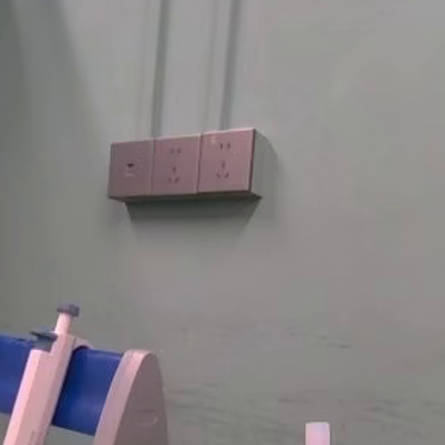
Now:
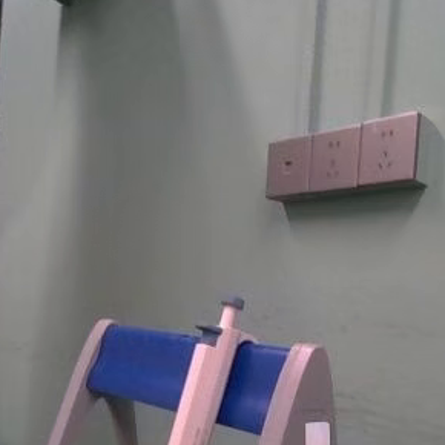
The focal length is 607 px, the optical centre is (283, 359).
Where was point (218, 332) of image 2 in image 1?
[53, 338]
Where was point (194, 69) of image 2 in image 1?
[32, 58]
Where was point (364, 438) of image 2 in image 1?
[203, 432]
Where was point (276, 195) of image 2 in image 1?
[119, 196]
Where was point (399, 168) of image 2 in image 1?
[236, 179]
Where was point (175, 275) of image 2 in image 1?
[12, 270]
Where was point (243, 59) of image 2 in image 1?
[84, 54]
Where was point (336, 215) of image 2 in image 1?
[177, 219]
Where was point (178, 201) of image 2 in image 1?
[16, 194]
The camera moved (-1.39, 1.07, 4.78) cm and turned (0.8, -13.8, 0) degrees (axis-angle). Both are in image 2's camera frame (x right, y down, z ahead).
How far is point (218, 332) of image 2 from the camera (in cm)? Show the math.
Same point in image 1: (53, 338)
Lens distortion: small
Without the rotation = (53, 338) rotated by (-0.8, 13.8, 0) degrees = (209, 347)
Parallax in y = 347 - 332 = 15 px
Pixels from centre = 347 - 359 = -12 px
Depth = (focal length × move down - pixels from centre × move ahead) / parallax = (607 × 1.07 - (-12) × 4.78) / 15 = (649.49 - (-57.36)) / 15 = 706.85 / 15 = 47.1 cm
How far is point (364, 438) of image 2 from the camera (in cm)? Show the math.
Same point in image 1: (203, 432)
Lens distortion: small
Without the rotation = (203, 432) rotated by (-0.8, 13.8, 0) degrees = (350, 440)
Parallax in x = 350 - 364 = -14 px
Pixels from centre = 350 - 283 = 67 px
Depth = (focal length × move right - pixels from centre × move ahead) / parallax = (607 × (-1.39) - 67 × 4.78) / (-14) = (-843.73 - 320.26) / (-14) = -1163.99 / (-14) = 83.1 cm
